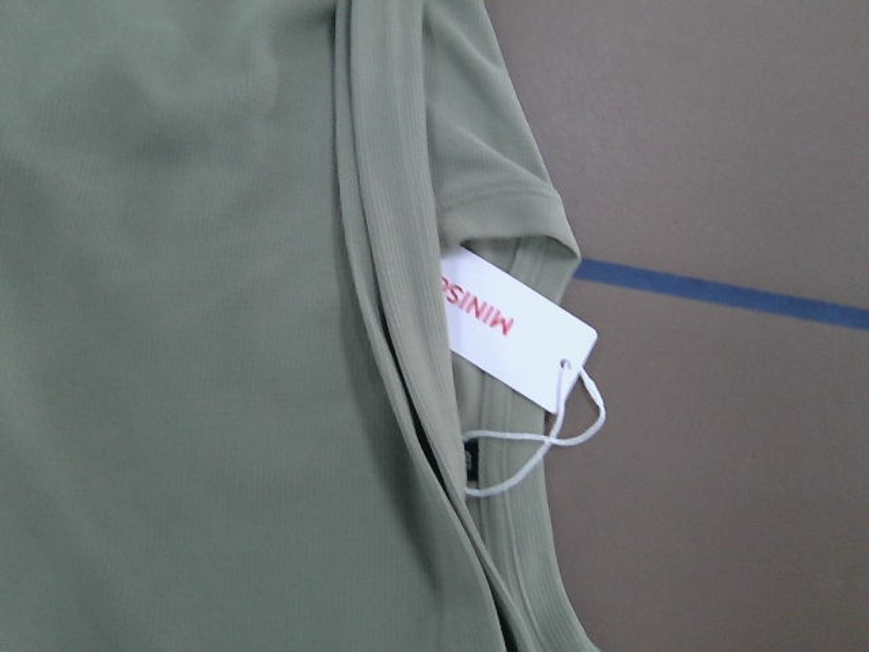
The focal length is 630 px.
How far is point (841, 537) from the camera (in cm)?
25.7
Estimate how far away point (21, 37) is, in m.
0.255
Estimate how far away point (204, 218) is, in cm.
24.4
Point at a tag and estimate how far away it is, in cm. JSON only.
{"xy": [505, 326], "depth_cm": 25.4}
